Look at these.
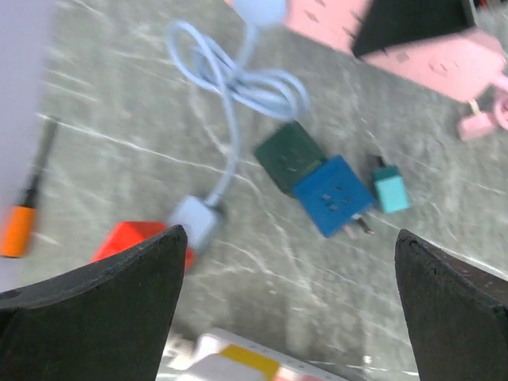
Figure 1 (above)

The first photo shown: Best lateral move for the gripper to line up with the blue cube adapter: right.
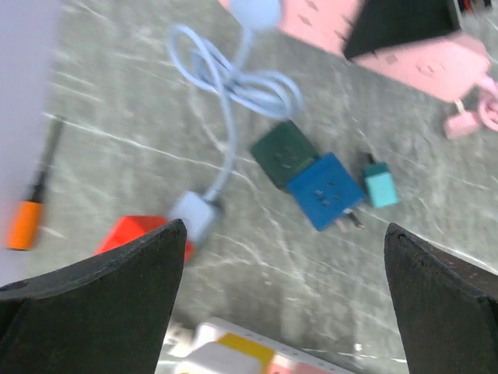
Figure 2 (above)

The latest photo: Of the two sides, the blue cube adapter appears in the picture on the right.
